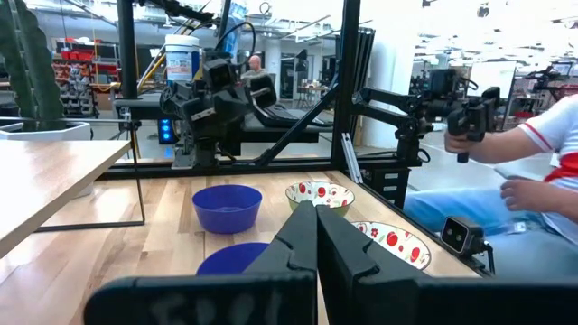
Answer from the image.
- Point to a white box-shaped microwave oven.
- not in frame
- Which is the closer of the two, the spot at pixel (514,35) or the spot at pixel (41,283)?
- the spot at pixel (41,283)
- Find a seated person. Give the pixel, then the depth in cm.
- (542,195), 61 cm
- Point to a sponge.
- can't see any sponge
